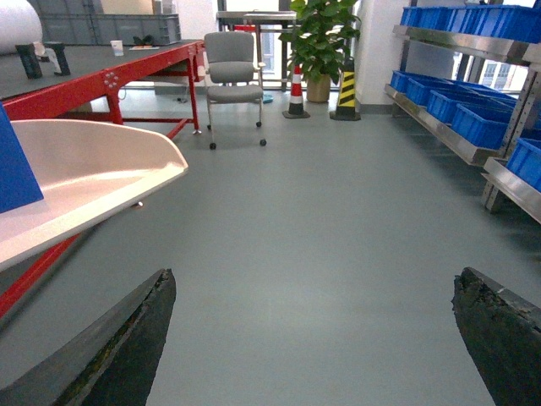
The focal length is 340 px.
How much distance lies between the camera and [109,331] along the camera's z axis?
2.80 inches

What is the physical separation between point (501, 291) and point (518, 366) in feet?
0.069

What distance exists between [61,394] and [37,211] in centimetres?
24.9

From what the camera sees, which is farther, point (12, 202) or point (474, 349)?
point (12, 202)

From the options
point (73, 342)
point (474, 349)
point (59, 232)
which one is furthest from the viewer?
point (59, 232)

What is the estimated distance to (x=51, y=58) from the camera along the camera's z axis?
1.453 meters

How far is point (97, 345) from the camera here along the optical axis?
2.65 inches

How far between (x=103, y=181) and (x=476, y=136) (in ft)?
7.516

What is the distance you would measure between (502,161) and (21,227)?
2.181m

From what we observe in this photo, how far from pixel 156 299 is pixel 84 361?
0.078 feet

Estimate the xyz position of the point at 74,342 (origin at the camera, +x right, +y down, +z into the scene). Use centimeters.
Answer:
(-4.3, 2.9, 7.1)

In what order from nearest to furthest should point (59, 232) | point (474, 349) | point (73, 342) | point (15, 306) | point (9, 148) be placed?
point (73, 342) < point (474, 349) < point (59, 232) < point (9, 148) < point (15, 306)

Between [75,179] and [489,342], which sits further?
[75,179]

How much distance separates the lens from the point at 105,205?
0.232m

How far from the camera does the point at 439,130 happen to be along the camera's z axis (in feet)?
8.202

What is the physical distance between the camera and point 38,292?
4.888ft

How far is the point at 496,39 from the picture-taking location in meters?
1.851

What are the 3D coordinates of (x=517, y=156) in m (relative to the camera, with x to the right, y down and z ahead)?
(1.223, -0.262, 1.688)

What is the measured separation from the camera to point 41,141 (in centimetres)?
29.5

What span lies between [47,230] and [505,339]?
230mm

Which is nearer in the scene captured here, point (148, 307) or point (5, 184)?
point (148, 307)

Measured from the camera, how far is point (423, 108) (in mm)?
2851

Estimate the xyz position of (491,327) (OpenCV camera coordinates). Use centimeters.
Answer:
(5.2, 2.9, 8.1)
